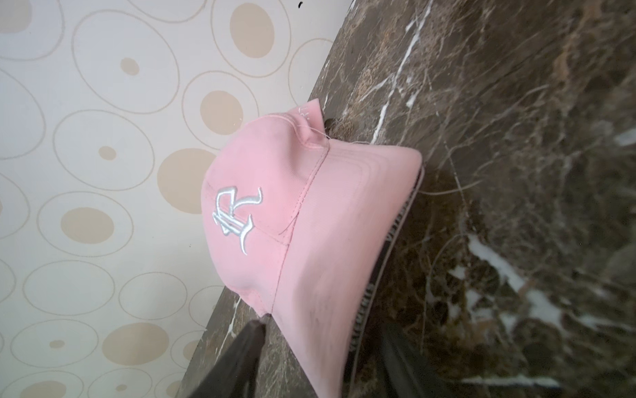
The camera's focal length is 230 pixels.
Taking 60 cm as the threshold, is the spot at pixel column 189, row 231 beyond it from the camera? True or false? False.
What is the distance between the camera and the spot at pixel column 282, row 117? Report lengths in cm. 18.7 cm.
Would you say the spot at pixel column 166, row 325 is behind the spot at pixel column 425, row 97, depth-wise, from the camera's view? True or false? True.
How much is the distance from the spot at pixel column 218, row 256 to the spot at pixel column 129, row 297? Report lengths in cm. 36.7 cm.
I want to know how far the spot at pixel column 218, row 256 is from the camera. Report lengths in cm. 17.5 cm.
Tell me whether the spot at pixel column 395, row 122 is closer to the camera than the spot at pixel column 129, row 297. True or false? True.
Next, the distance between the spot at pixel column 425, row 97 and the spot at pixel column 189, row 231. Report lengths in cm. 40.0 cm.
